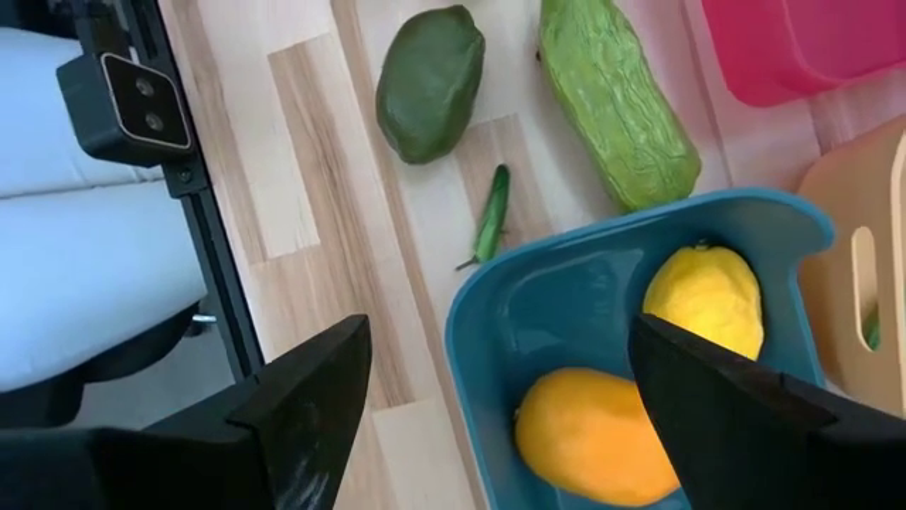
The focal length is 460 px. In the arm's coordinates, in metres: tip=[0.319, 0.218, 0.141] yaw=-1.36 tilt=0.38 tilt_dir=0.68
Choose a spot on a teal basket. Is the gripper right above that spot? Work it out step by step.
Teal basket: pixel (545, 305)
Spot straight below the gripper: (525, 287)
Error right in the image ≈ 0.010 m
Error up in the image ≈ -0.008 m
Image right, in the arm's axes = (cos(yaw), sin(yaw)) = (cos(-1.36), sin(-1.36)) = (0.209, -0.978)
Image up, in the arm's axes = (-sin(yaw), cos(yaw)) = (0.978, 0.209)
Move = error right × image right + error up × image up = 0.010 × (0.209, -0.978) + (-0.008) × (0.978, 0.209) = (-0.006, -0.011) m
Target = tip + move = (0.319, 0.218) + (-0.006, -0.011) = (0.313, 0.207) m
Distance to move = √((-0.006)² + (-0.011)²) = 0.013 m
Lined up (within 0.02 m)? 0.013 < 0.02, so yes
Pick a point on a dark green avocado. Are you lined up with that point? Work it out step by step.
Dark green avocado: pixel (429, 82)
Spot straight below the gripper: (525, 287)
Error right in the image ≈ -0.041 m
Error up in the image ≈ 0.095 m
Image right, in the arm's axes = (cos(yaw), sin(yaw)) = (cos(-1.36), sin(-1.36)) = (0.209, -0.978)
Image up, in the arm's axes = (-sin(yaw), cos(yaw)) = (0.978, 0.209)
Move = error right × image right + error up × image up = -0.041 × (0.209, -0.978) + 0.095 × (0.978, 0.209) = (0.084, 0.060) m
Target = tip + move = (0.319, 0.218) + (0.084, 0.060) = (0.403, 0.278) m
Distance to move = √(0.084² + 0.060²) = 0.103 m
Lined up (within 0.02 m)? 0.103 ≥ 0.02, so no
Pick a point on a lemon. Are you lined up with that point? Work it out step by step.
Lemon: pixel (702, 295)
Spot straight below the gripper: (525, 287)
Error right in the image ≈ 0.076 m
Error up in the image ≈ 0.002 m
Image right, in the arm's axes = (cos(yaw), sin(yaw)) = (cos(-1.36), sin(-1.36)) = (0.209, -0.978)
Image up, in the arm's axes = (-sin(yaw), cos(yaw)) = (0.978, 0.209)
Move = error right × image right + error up × image up = 0.076 × (0.209, -0.978) + 0.002 × (0.978, 0.209) = (0.018, -0.074) m
Target = tip + move = (0.319, 0.218) + (0.018, -0.074) = (0.337, 0.144) m
Distance to move = √(0.018² + (-0.074)²) = 0.076 m
Lined up (within 0.02 m)? 0.076 ≥ 0.02, so no
